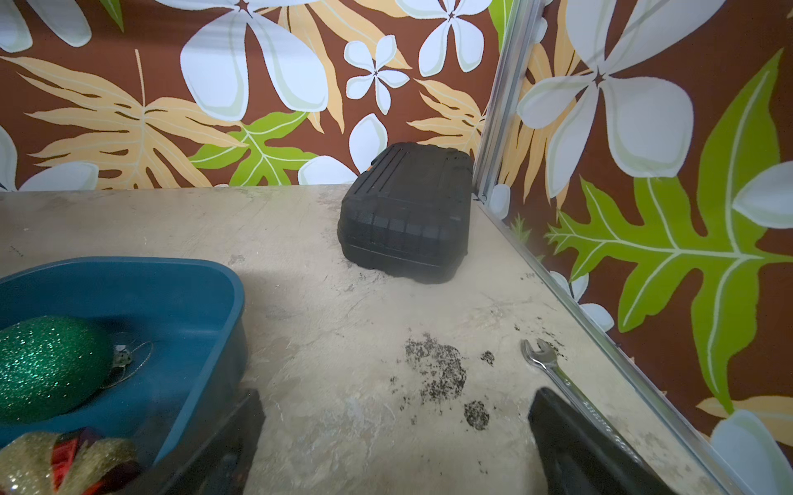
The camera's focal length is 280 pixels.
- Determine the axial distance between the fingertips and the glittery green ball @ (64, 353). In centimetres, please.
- 5.8 cm
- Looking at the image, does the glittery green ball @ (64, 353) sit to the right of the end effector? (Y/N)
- N
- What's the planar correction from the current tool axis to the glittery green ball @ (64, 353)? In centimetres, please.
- 20.0 cm to the left / 4.0 cm down
